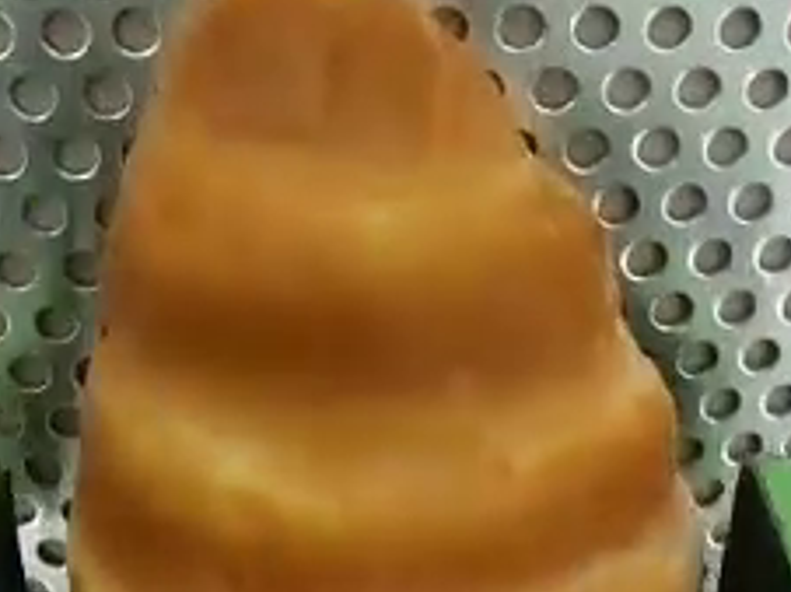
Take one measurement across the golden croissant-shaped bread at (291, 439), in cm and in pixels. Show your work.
Actual size ≈ 5.7 cm
Edge pixels: (82, 439), (673, 439)
Apparent size = 673 − 82 = 591 px
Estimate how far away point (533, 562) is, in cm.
10.8
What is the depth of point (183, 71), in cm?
11.3
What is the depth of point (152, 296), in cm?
11.1
